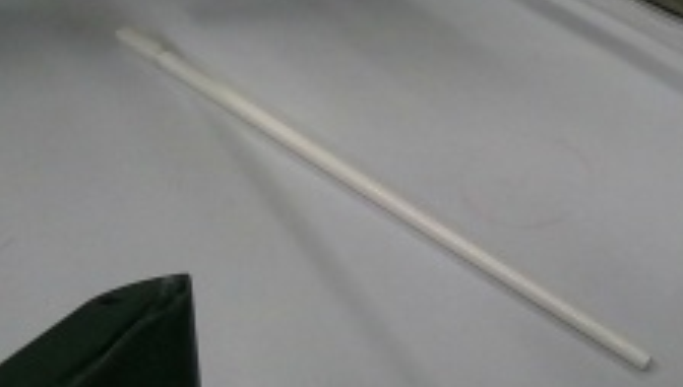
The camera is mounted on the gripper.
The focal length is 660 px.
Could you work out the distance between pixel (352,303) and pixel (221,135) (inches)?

3.7in.

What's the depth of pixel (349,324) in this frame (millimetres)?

180mm.

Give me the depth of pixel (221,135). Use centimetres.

25.0cm.

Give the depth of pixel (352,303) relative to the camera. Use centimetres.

18.5cm.

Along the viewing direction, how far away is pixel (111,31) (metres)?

0.319m.

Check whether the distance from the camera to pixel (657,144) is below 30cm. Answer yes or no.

Yes.

